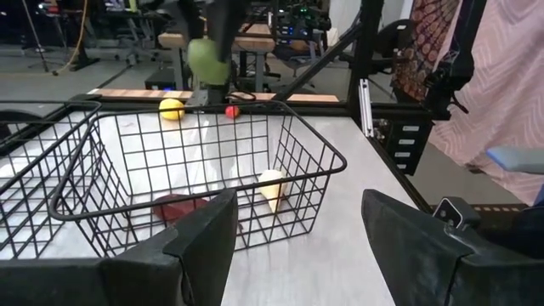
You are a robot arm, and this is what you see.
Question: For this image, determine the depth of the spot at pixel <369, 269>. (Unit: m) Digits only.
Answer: 0.336

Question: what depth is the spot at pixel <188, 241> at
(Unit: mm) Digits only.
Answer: 65

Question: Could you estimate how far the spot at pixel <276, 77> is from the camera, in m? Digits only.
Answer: 3.251

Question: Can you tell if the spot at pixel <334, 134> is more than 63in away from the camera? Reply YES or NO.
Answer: NO

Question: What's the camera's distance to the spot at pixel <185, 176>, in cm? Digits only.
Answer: 48.1

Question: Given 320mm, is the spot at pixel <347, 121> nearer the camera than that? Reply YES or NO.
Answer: NO

